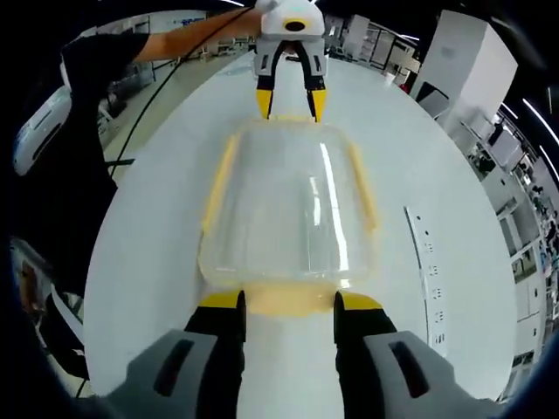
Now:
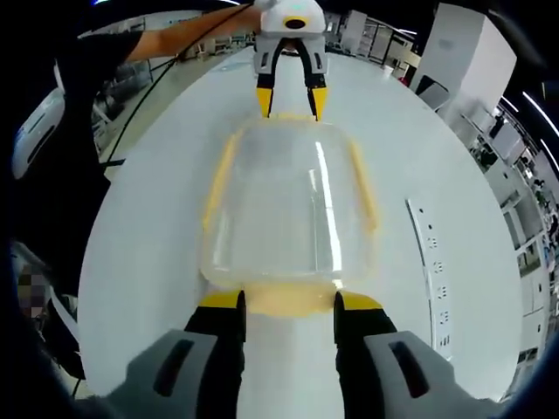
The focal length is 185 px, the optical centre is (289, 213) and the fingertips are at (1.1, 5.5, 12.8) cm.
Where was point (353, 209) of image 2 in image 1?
[353, 209]
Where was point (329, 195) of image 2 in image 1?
[334, 194]
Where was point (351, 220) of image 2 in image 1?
[351, 221]
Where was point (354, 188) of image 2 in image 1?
[353, 190]
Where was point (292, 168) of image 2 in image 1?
[291, 170]
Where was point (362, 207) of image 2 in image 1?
[362, 207]
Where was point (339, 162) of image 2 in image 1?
[339, 164]
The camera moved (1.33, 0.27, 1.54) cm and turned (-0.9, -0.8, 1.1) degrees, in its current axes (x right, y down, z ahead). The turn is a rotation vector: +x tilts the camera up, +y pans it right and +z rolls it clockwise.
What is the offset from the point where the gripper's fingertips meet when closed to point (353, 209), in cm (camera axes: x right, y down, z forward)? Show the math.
Same point in image 1: (353, 209)
Lens distortion: small
Corrected for the turn = (353, 209) rotated by (0.9, 0.8, -1.1) degrees = (356, 205)
Shift in y = 205 - 209 = -4 px, too small to triangulate
Depth ≈ 24.0 cm
Right of the camera ≈ 8.7 cm
Down from the camera ≈ -0.6 cm
Offset = (right, down, depth) - fingertips = (8.7, -0.6, 24.0) - (1.1, 5.5, 12.8) = (7.6, -6.1, 11.2) cm
Would closing now pinch that exact spot? no
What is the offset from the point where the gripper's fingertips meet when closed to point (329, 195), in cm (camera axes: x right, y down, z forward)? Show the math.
Same point in image 1: (334, 194)
Lens distortion: small
Corrected for the turn = (334, 194) rotated by (0.9, 0.8, -1.1) degrees = (336, 190)
Shift in x = 336 - 329 = 7 px, too small to triangulate
Depth ≈ 24.8 cm
Right of the camera ≈ 5.5 cm
Down from the camera ≈ -2.5 cm
Offset = (right, down, depth) - fingertips = (5.5, -2.5, 24.8) - (1.1, 5.5, 12.8) = (4.4, -8.0, 12.0) cm
Would closing now pinch that exact spot? no
